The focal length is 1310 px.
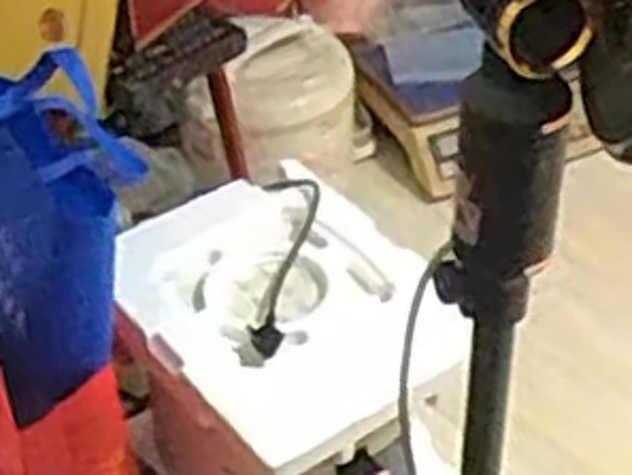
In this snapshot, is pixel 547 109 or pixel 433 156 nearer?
pixel 547 109

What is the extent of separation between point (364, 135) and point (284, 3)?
0.300 m

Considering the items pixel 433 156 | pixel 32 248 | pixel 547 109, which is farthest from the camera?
pixel 433 156

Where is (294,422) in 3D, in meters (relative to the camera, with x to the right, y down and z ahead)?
(-0.021, 0.180, 1.287)

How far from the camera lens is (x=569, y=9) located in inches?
27.33

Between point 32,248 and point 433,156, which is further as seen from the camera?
point 433,156

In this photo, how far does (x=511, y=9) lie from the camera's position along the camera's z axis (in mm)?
687

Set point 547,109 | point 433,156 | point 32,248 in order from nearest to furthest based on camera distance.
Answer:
point 547,109 → point 32,248 → point 433,156

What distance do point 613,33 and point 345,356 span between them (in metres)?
0.721

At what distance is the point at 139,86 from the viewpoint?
1438mm

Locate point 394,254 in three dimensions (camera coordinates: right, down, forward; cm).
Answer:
(8.8, 1.9, 148.3)

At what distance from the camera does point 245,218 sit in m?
1.510

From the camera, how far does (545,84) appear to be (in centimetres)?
73.6

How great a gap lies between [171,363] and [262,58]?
66.9 cm

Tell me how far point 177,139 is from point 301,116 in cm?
18.6

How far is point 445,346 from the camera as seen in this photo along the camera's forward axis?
1301mm

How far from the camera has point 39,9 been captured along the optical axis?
1452mm

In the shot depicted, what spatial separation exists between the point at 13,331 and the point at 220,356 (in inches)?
8.35

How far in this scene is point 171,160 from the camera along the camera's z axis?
189.0 centimetres

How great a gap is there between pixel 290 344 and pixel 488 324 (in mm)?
556

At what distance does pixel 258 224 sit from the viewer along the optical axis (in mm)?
1503

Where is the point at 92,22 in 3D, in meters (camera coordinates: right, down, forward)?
(-0.249, -0.239, 1.448)
